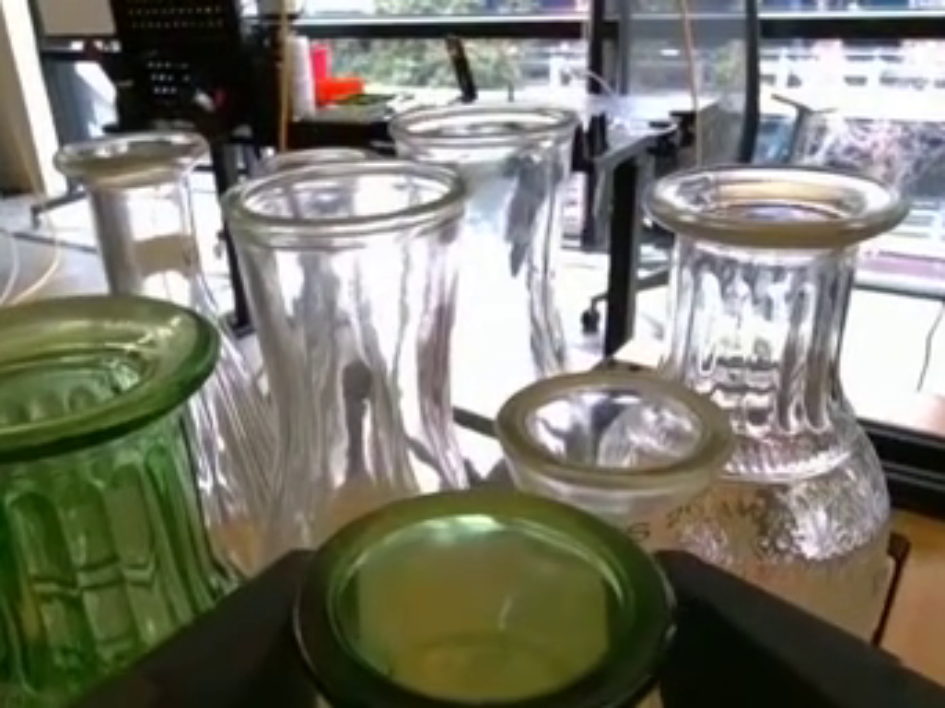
**Question:** Does the green vase at pixel x=34, y=396 appear on the right-hand side relative to the gripper? Write 1 for yes and 0 for no.
**Answer:** 0

**Question:** Can you tell how far the green vase at pixel x=34, y=396 is from the camera?
**Answer:** 12.9 cm

